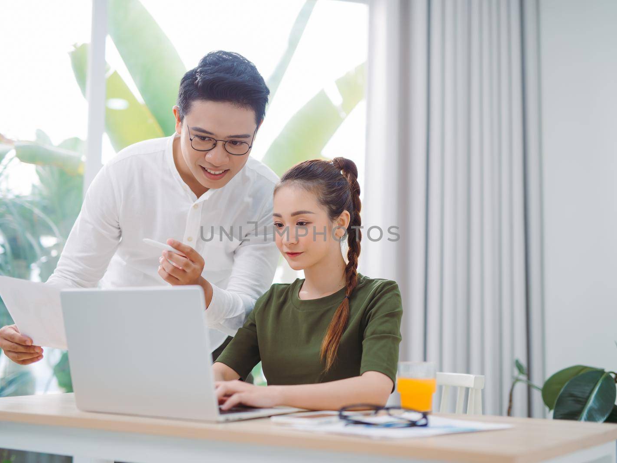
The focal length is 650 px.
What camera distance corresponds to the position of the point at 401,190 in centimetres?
307

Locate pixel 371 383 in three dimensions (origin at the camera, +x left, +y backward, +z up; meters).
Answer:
(-0.11, -1.17, -0.27)

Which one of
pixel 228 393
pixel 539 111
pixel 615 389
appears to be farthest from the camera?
pixel 539 111

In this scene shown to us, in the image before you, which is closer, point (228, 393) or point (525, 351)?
point (228, 393)

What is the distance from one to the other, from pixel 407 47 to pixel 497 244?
3.37ft

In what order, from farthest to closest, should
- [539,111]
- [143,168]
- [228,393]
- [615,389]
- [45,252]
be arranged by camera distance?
1. [539,111]
2. [45,252]
3. [615,389]
4. [143,168]
5. [228,393]

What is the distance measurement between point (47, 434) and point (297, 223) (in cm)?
70

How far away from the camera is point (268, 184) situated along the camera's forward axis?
74.6 inches

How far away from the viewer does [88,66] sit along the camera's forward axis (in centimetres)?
275

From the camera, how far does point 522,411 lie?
9.62 ft

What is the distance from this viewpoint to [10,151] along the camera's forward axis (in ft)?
8.66

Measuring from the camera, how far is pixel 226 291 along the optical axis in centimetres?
161

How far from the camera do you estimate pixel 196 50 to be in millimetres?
2954

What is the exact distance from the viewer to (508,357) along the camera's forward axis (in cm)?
298

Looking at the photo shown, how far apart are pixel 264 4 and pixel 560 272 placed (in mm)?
1843

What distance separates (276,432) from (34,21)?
2482 millimetres

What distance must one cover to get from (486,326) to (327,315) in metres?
1.70

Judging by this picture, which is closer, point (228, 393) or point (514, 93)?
point (228, 393)

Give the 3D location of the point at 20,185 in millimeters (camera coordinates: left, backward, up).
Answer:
(1176, -2640, 188)

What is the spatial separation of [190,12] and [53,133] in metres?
0.82

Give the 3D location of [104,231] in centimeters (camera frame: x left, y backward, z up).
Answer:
(56, -179, 0)

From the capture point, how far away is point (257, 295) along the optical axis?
1.77 metres
